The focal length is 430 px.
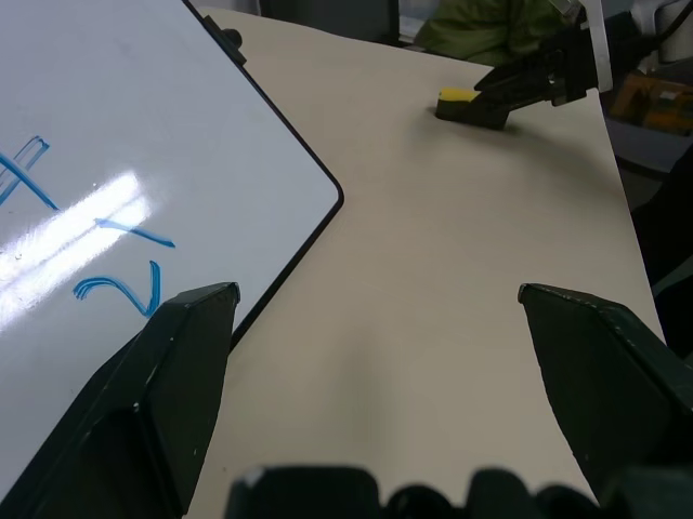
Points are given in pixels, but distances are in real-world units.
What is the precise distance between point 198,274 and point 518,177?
0.915 feet

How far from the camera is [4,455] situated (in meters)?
0.117

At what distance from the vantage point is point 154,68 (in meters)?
0.198

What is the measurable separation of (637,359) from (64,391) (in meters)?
0.151

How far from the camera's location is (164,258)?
0.558 ft

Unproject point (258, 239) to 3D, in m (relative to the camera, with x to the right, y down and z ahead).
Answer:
(-0.043, -0.011, 0.206)

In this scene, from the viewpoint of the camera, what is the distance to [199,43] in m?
0.224

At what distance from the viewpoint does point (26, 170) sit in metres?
0.146

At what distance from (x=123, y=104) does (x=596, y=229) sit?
12.25 inches

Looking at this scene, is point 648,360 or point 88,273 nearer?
point 648,360

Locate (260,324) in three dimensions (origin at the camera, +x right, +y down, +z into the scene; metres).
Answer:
(-0.042, 0.031, 0.210)

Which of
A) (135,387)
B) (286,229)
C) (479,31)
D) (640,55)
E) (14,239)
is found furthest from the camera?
(479,31)

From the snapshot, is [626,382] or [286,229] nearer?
[626,382]

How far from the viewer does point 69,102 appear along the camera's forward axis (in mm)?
165

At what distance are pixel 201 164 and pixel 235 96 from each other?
5.4 cm

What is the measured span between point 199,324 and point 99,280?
3.69 inches

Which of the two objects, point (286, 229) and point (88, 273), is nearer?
point (88, 273)

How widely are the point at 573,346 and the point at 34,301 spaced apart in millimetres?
153

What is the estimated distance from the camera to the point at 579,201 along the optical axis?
0.336 meters

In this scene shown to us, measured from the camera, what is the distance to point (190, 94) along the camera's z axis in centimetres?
20.8

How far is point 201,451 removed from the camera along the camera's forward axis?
0.257 ft

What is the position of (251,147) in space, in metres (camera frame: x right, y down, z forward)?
(-0.050, -0.061, 0.225)

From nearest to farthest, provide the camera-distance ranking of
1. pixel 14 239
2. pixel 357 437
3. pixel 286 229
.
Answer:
pixel 14 239 → pixel 357 437 → pixel 286 229
